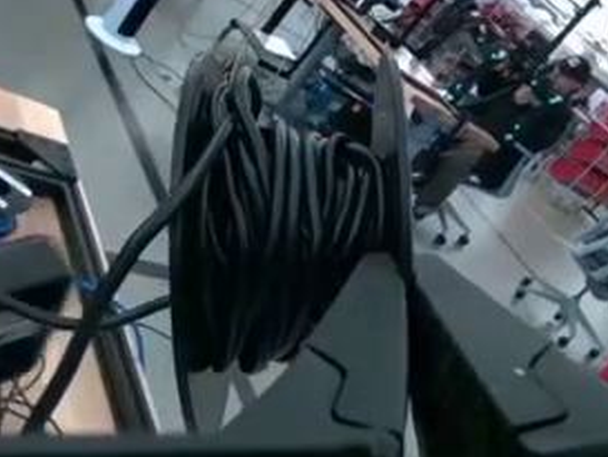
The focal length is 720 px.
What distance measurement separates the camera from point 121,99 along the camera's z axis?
292.1 cm

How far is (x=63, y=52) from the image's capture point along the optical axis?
2891 millimetres

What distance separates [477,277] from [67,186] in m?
3.485

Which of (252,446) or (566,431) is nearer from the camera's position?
(252,446)

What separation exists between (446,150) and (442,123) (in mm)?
319

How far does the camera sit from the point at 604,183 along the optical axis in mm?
4725

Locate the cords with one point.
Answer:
(277, 221)

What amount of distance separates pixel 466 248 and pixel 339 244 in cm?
424.4

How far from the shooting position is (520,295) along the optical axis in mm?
4159

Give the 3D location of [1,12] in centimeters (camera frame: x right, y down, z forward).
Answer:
(-119.5, -85.6, 280.1)

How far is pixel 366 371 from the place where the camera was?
6.8cm

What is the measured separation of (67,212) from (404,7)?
330.4 centimetres

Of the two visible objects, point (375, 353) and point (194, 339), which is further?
point (194, 339)

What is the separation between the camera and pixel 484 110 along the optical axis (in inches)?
139.66

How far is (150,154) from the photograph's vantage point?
2.726 metres

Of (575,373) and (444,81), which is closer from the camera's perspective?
(575,373)

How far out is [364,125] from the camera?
3.244 m

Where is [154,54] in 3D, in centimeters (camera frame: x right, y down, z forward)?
(-72.4, -84.9, 345.8)
